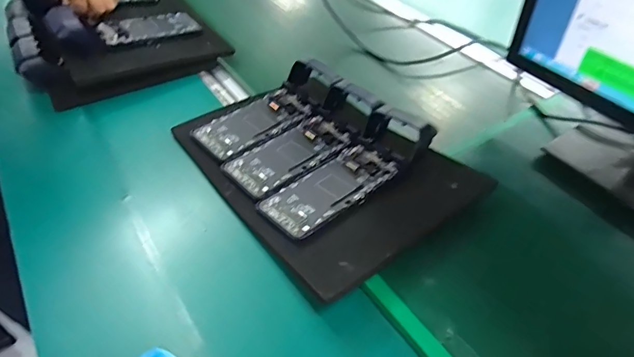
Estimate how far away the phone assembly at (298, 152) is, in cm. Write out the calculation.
Endpoints: (238, 185), (347, 126)
Real size ≈ 15.9 cm
Size in pixels = √((347 - 238)² + (185 - 126)²) = 124 px
Focal length ≈ 420 px
Distance = focal length × real size / size in pixels = 420 × 15.9 / 124 = 53.9 cm
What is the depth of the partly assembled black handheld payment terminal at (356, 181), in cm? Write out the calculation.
Endpoints: (274, 225), (432, 127)
Real size ≈ 21.1 cm
Size in pixels = √((432 - 274)² + (225 - 127)²) = 186 px
Distance = focal length × real size / size in pixels = 420 × 21.1 / 186 = 47.6 cm
